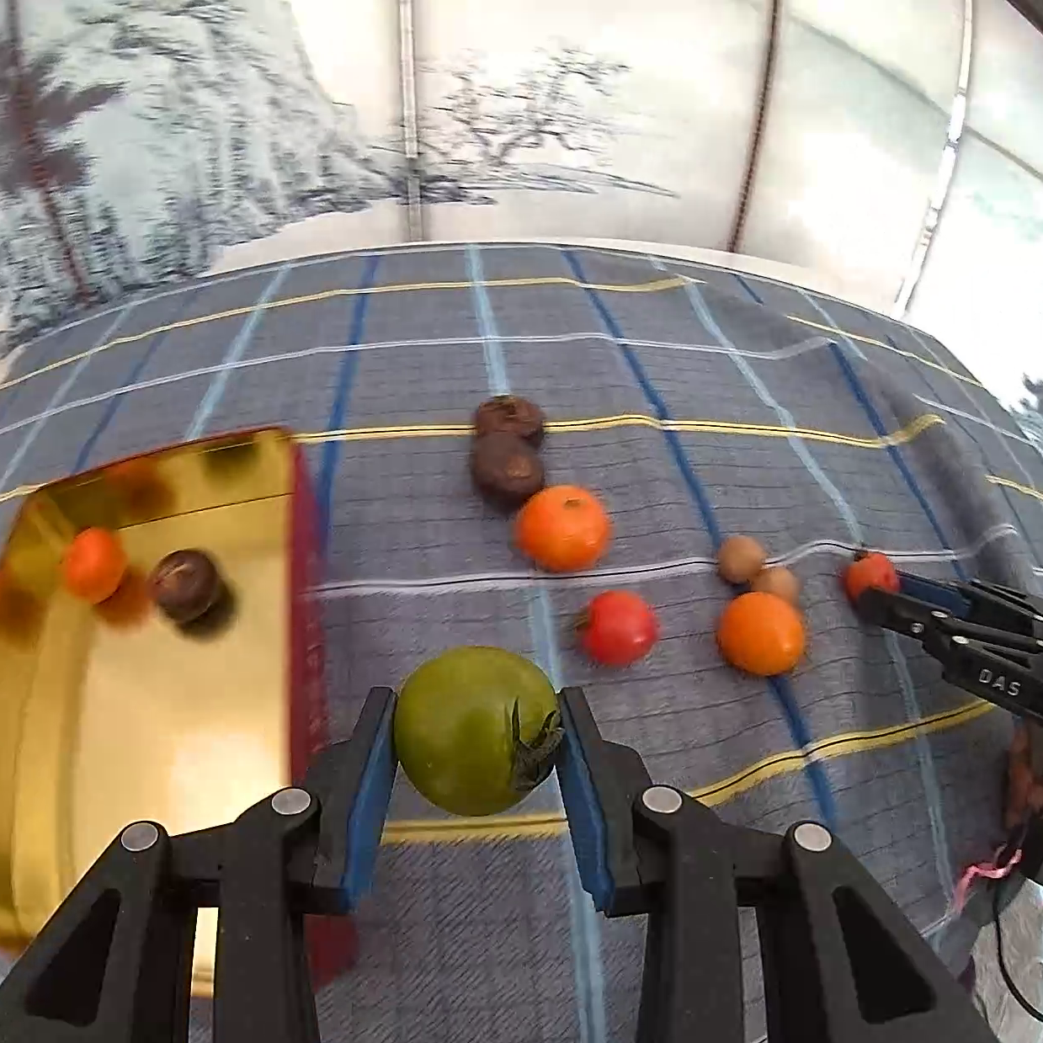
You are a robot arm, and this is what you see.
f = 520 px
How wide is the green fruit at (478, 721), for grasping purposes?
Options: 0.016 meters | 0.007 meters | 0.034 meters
0.034 meters
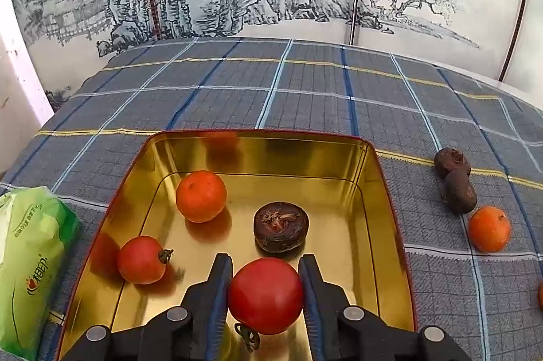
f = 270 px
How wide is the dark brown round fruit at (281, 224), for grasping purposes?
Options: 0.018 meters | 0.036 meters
0.036 meters
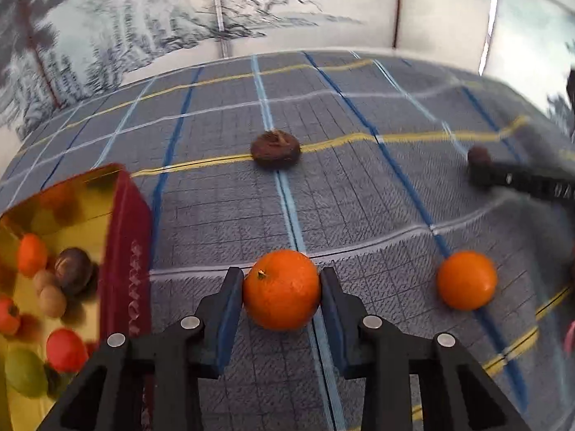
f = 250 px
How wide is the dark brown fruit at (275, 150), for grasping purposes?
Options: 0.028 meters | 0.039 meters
0.039 meters
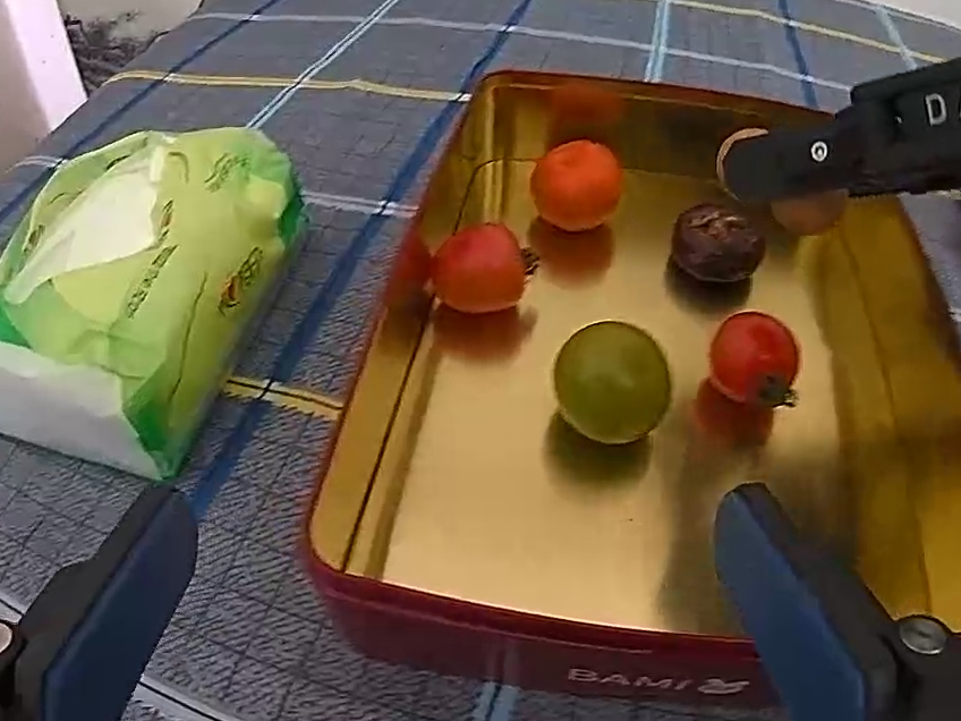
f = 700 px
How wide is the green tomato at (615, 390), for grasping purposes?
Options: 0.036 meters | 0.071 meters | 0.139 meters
0.036 meters
